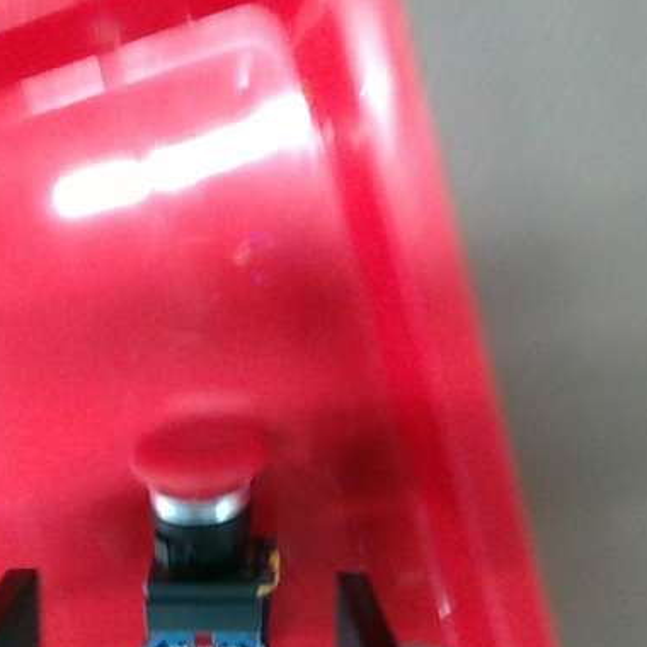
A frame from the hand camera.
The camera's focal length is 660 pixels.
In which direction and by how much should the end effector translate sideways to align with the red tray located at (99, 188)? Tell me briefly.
About 2.6 cm to the left, I think.
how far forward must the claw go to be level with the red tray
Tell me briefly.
Something like 3.2 cm.
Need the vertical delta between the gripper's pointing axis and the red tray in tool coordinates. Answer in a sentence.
Offset is 10.5 cm up.
